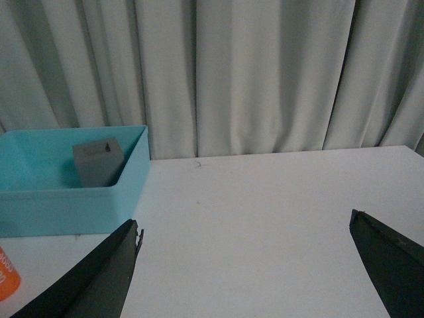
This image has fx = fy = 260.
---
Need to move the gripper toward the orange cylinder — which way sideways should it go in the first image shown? Left
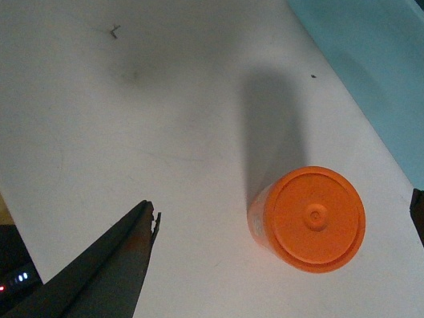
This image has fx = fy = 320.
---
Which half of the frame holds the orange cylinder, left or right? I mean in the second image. Right
